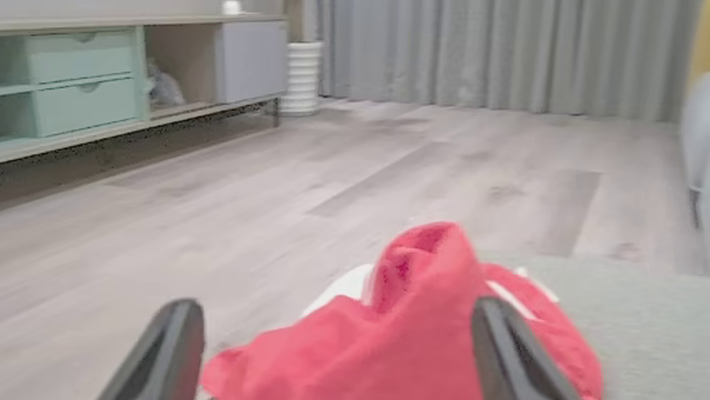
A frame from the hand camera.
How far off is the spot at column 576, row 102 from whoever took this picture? About 3.76 m
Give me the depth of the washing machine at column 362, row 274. This image doesn't seem to have a washing machine in it.
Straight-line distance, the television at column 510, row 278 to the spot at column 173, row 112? This image doesn't seem to have a television in it.
